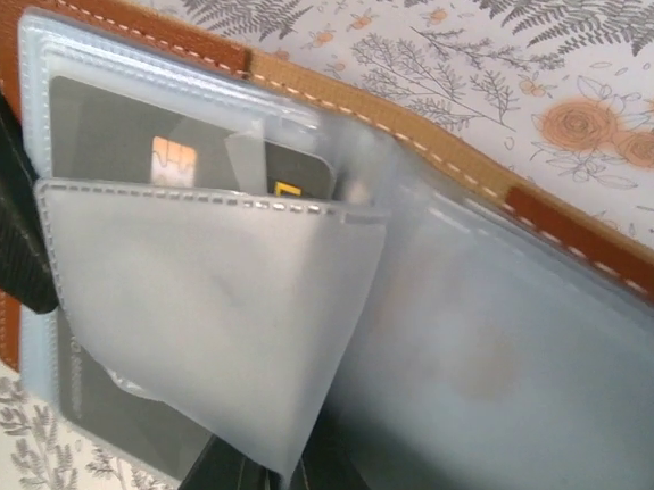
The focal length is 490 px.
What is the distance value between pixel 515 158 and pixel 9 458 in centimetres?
37.2

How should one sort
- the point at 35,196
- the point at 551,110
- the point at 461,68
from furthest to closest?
the point at 461,68 → the point at 551,110 → the point at 35,196

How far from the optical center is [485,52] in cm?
38.5

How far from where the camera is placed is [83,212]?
0.08 m

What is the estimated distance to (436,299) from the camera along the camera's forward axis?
76mm

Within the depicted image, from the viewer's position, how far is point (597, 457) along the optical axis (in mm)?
74

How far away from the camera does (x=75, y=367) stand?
109 millimetres

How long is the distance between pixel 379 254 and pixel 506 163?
0.939ft

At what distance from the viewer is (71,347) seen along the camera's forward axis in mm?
107

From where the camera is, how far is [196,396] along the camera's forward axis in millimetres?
82

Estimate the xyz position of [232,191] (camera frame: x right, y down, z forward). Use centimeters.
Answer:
(-1.5, -0.9, 7.8)

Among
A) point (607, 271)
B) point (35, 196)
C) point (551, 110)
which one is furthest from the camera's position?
point (551, 110)

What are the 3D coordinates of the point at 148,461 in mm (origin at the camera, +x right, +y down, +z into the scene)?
(-42, 51, 111)

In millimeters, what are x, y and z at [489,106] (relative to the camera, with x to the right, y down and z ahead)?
(113, -97, 358)

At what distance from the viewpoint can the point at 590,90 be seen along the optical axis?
351 millimetres

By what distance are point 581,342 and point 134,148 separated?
0.07 metres

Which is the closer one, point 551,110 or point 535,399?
point 535,399

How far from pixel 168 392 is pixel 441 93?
1.102 feet

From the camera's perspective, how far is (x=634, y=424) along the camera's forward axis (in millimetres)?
71

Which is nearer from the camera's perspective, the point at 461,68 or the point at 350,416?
the point at 350,416

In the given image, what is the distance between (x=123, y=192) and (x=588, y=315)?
0.07 m

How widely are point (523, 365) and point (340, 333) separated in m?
0.03
